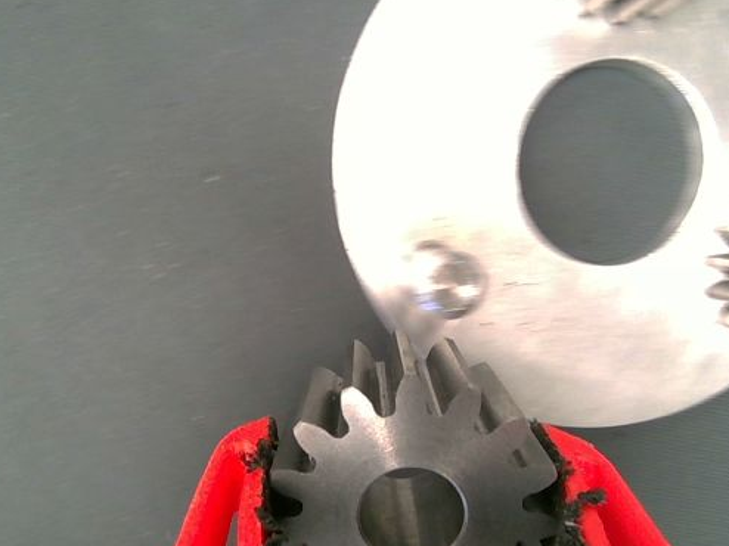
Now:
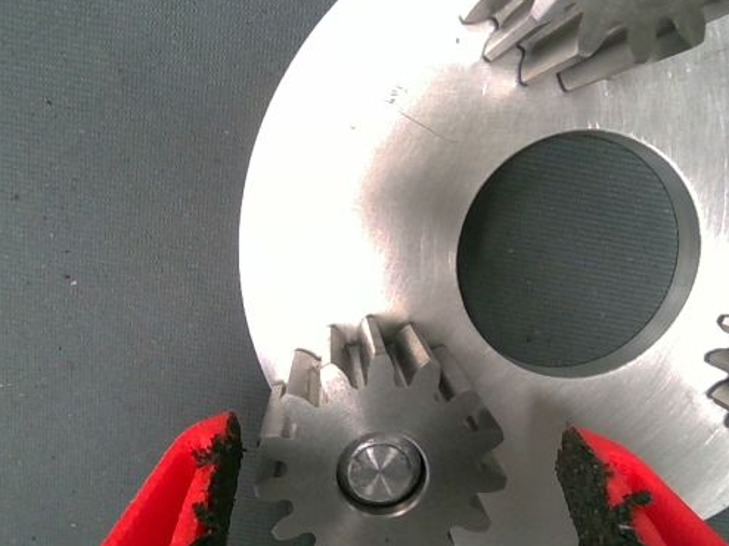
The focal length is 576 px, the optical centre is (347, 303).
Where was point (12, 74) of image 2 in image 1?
out of view
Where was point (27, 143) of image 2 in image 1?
[176, 49]
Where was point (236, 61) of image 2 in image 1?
out of view
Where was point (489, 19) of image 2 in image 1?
out of view
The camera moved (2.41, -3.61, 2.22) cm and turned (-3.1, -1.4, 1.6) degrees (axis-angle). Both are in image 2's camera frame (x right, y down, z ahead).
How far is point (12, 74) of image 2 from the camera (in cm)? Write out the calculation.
In image 1: out of view, so can't triangulate
Estimated depth ≈ 11.2 cm
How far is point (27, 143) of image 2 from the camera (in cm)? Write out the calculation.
In image 1: (176, 49)
Lens distortion: small
Without the rotation = (176, 49) rotated by (3.1, 1.4, -1.6) degrees = (179, 18)
Disparity in x = 179 − 27 = 152 px
Pixels from centre = 179 − 347 = -168 px
Depth = (focal length × move right − pixels from centre × move ahead) ÷ disparity = (576 × 2.41 − (-168) × 2.22) ÷ 152 = (1388.16 − (-372.96)) ÷ 152 = 1761.12 ÷ 152 = 11.6 cm
